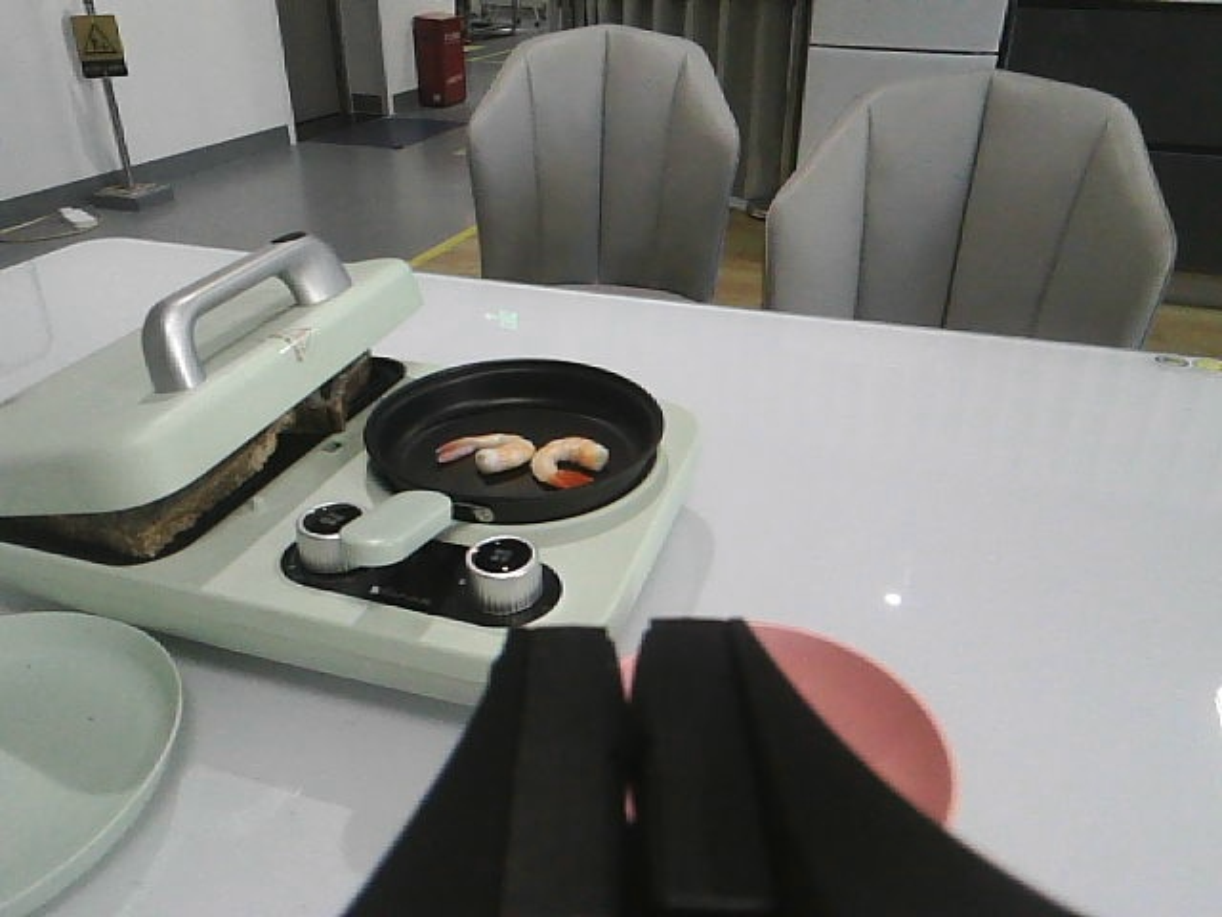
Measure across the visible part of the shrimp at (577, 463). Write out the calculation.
True span: about 4.0 cm
Opposite edges: (531, 463), (606, 463)
Span in the image = 606 - 531 = 75 px
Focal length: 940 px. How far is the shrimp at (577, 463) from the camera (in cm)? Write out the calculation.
Distance = focal length * true span / span in the image = 940 * 4.0 / 75 = 50.1 cm
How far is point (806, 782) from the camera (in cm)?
7.9
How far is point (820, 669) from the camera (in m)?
0.37
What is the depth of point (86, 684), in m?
0.44
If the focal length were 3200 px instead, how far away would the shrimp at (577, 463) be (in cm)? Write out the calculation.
Distance = focal length * true span / span in the image = 3200 * 4.0 / 75 = 170.7 cm
